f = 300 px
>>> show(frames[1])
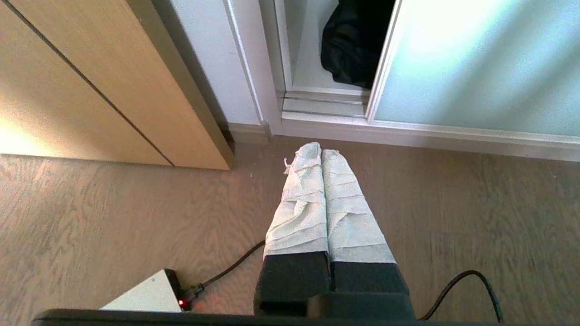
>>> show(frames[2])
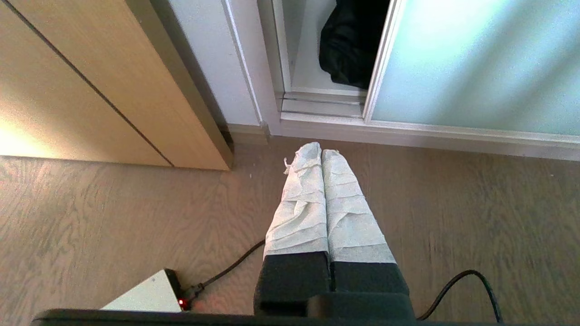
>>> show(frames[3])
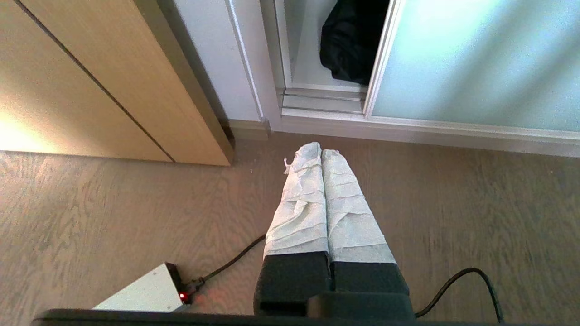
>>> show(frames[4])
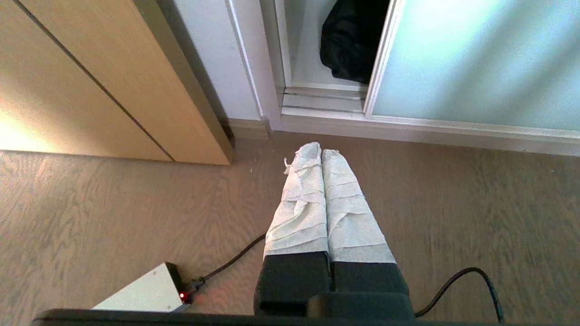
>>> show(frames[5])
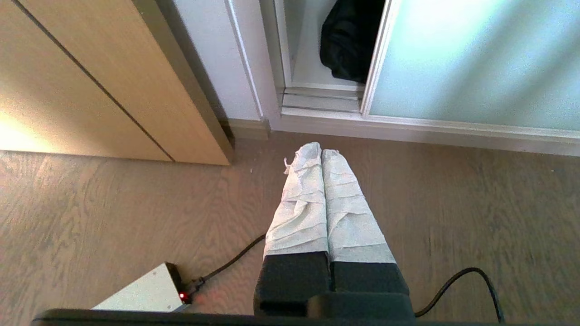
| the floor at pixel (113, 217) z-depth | 763 mm |
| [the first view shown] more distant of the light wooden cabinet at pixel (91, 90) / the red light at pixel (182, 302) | the red light |
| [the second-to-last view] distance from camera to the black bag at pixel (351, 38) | 734 mm |
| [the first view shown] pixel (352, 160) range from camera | 790 mm |
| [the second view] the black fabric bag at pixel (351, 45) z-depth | 735 mm |
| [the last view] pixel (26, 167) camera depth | 845 mm |
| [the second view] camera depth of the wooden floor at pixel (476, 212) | 715 mm |
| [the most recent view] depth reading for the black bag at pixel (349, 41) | 729 mm |
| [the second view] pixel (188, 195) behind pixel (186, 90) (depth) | 282 mm |
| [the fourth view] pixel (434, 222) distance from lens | 708 mm |
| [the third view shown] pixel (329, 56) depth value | 744 mm |
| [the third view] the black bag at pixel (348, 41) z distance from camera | 733 mm |
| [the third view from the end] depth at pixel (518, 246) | 677 mm |
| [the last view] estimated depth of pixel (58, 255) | 734 mm |
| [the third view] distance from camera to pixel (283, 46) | 683 mm |
